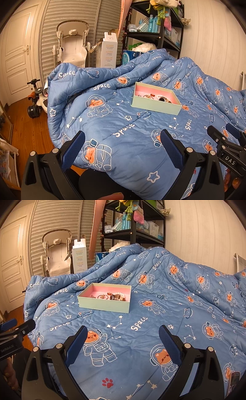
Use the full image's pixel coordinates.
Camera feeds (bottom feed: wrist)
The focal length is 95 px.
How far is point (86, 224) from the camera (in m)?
1.211
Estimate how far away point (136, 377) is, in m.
0.139
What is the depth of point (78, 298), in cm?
33.8
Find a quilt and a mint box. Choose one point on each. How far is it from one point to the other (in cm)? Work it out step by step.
Quilt: pixel (169, 316), depth ≈ 31.7 cm
Mint box: pixel (106, 306), depth ≈ 33.6 cm
Gap across the image ≈ 23.5 cm
Depth gap = 33.6 - 31.7 = 1.9 cm
Straight-line distance = √(gap across the image² + depth gap²) = √(23.5² + 1.9²) = 23.6 cm
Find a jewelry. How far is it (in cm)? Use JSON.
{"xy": [113, 296], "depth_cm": 36.9}
